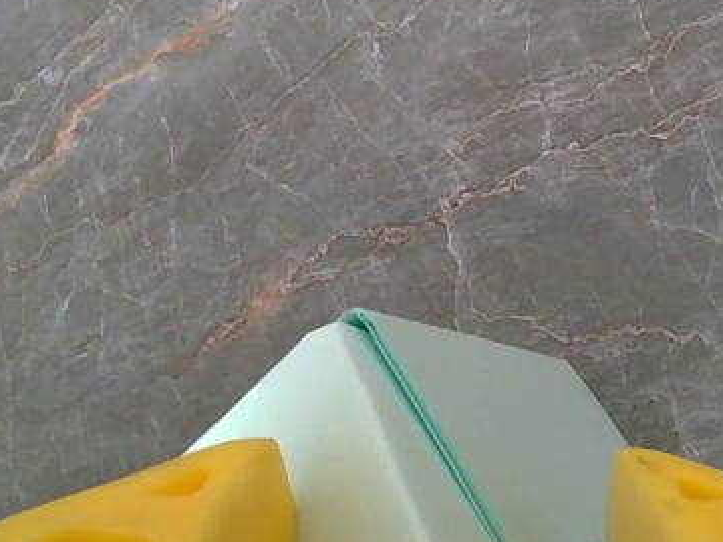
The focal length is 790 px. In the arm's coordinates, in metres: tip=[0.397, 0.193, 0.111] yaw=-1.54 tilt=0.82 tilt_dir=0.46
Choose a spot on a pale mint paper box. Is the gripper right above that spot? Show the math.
Pale mint paper box: pixel (341, 518)
Where the gripper would land: (461, 483)
Gap right in the picture ~ -0.012 m
Gap up in the picture ~ -0.004 m
Picture right, in the arm's axes = (cos(yaw), sin(yaw)) = (cos(-1.54), sin(-1.54)) = (0.031, -1.000)
Picture up, in the arm's axes = (-sin(yaw), cos(yaw)) = (1.000, 0.031)
Move = gap right * picture right + gap up * picture up = -0.012 * (0.031, -1.000) + (-0.004) * (1.000, 0.031) = (-0.004, 0.012) m
Target = tip + move = (0.397, 0.193) + (-0.004, 0.012) = (0.393, 0.205) m
Distance to move = sqrt((-0.004)**2 + 0.012**2) = 0.013 m
Lined up (within 0.02 m)? 0.013 < 0.02, so yes
